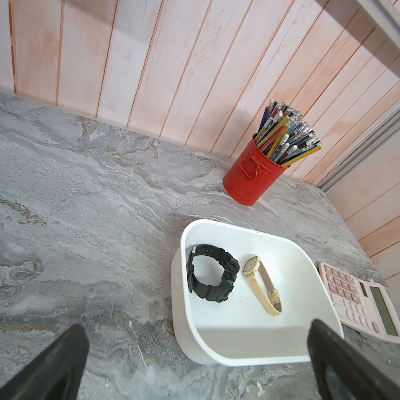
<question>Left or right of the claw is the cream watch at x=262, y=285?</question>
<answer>Right</answer>
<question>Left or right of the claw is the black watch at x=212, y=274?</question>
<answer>Right</answer>
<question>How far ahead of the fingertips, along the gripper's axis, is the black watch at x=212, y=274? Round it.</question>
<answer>19 centimetres</answer>
